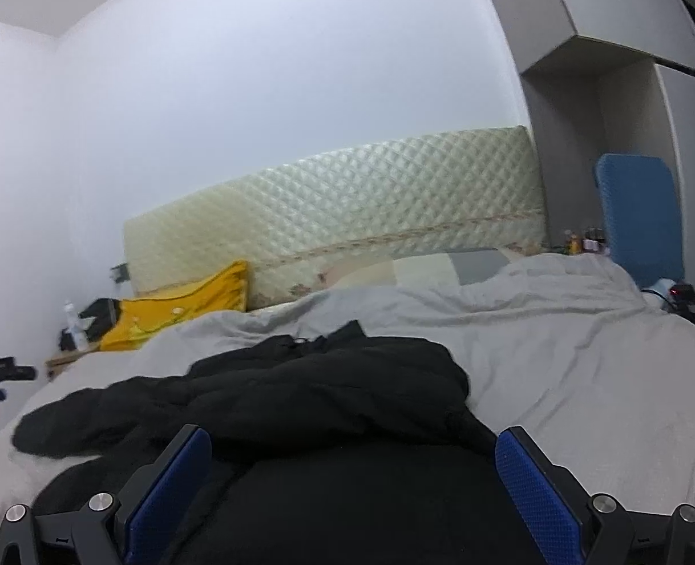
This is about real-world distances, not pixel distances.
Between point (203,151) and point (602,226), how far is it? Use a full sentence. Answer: Measured point to point, point (602,226) and point (203,151) are 1.68 m apart.
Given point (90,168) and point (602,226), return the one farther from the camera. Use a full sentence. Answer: Measured from the camera, the farther of point (90,168) and point (602,226) is point (90,168).
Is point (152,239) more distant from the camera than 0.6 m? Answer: Yes.
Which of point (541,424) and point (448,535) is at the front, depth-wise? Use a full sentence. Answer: Checking point (541,424) against point (448,535), the one with less depth is point (448,535).
